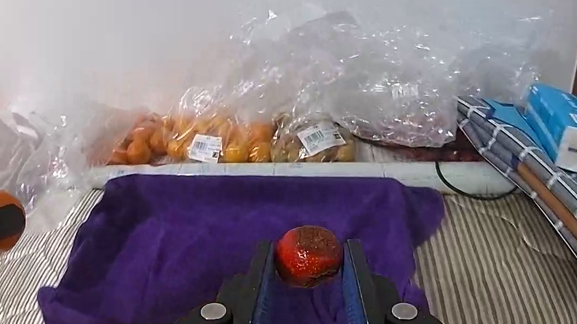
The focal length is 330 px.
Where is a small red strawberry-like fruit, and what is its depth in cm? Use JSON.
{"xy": [309, 253], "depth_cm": 11.1}
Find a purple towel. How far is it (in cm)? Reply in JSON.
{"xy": [158, 246], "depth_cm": 32.8}
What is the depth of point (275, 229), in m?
0.334
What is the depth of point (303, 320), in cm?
24.9
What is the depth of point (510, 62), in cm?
40.4
